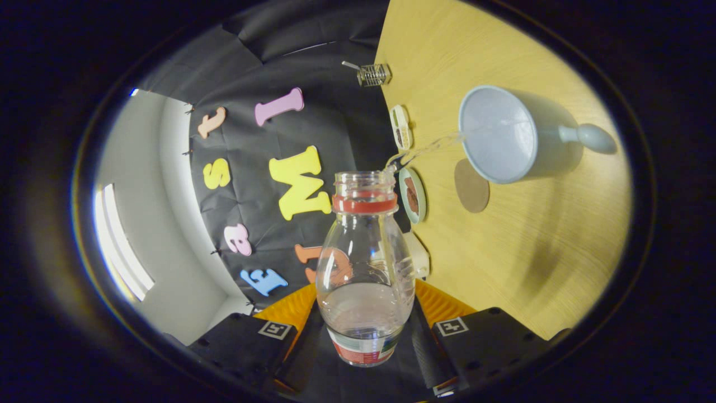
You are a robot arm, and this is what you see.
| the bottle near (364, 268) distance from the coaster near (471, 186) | 259 mm |
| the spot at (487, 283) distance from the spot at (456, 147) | 287 mm |
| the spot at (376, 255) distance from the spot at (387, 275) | 15 mm |
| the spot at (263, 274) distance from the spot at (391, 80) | 1239 mm |
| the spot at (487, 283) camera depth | 236 mm |
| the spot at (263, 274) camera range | 884 mm |
